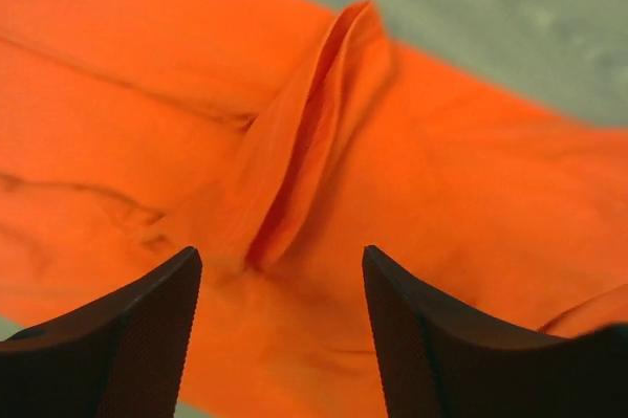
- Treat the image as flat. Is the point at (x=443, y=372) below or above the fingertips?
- The point at (x=443, y=372) appears below the fingertips in the image.
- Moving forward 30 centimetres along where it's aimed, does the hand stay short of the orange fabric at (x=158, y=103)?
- no
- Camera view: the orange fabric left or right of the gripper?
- Pretty sure it's left.
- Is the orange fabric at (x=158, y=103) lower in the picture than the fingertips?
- No.
